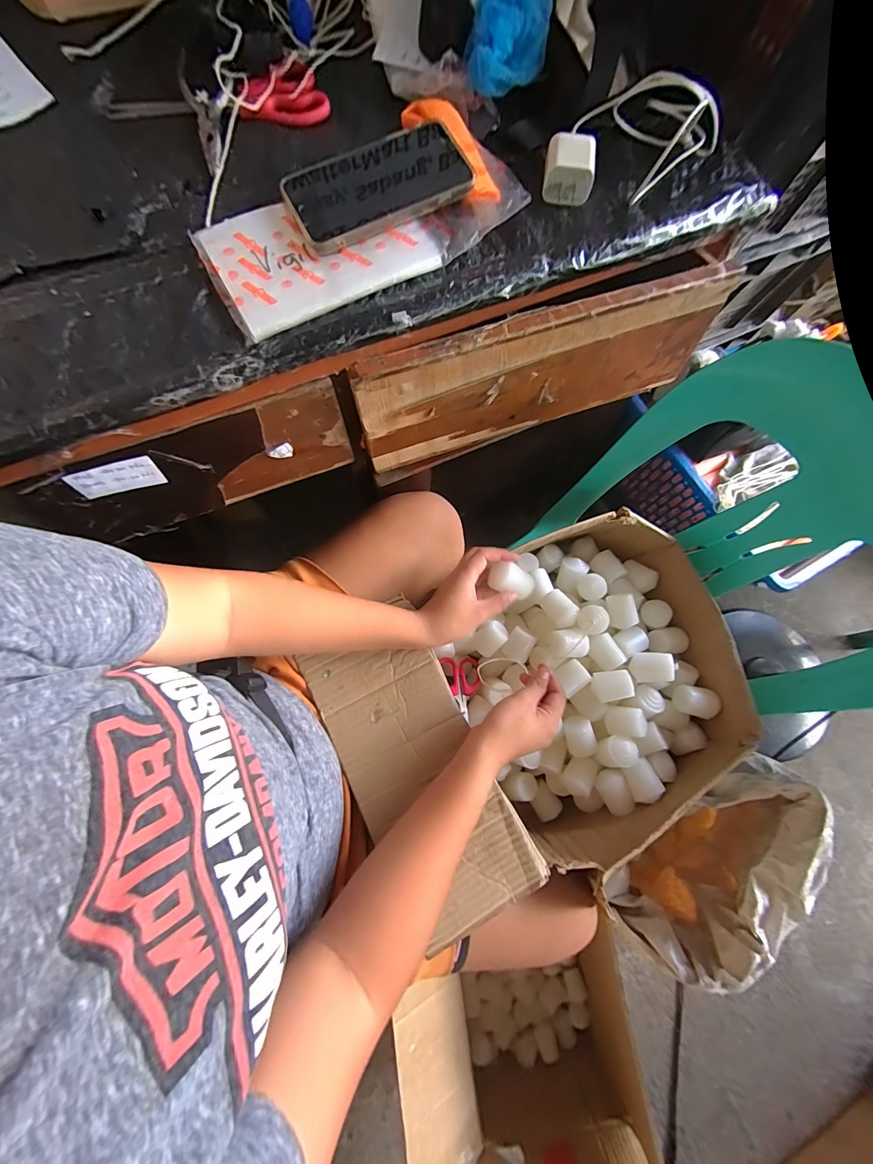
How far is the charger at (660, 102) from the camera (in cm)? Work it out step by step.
Edges: (544, 201), (711, 92)
Physical size ≈ 18.3 cm
Size in pixels = √((711 − 544)² + (201 − 92)²) = 199 px
Focal length ≈ 380 px
Distance from the camera = focal length × physical size ÷ size in pixels = 380 × 18.3 ÷ 199 = 34.9 cm
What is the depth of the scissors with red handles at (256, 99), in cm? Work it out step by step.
Edges: (106, 106), (330, 106)
Physical size ≈ 21.1 cm
Size in pixels = 330 − 106 = 224 px
Distance from the camera = focal length × physical size ÷ size in pixels = 380 × 21.1 ÷ 224 = 35.8 cm
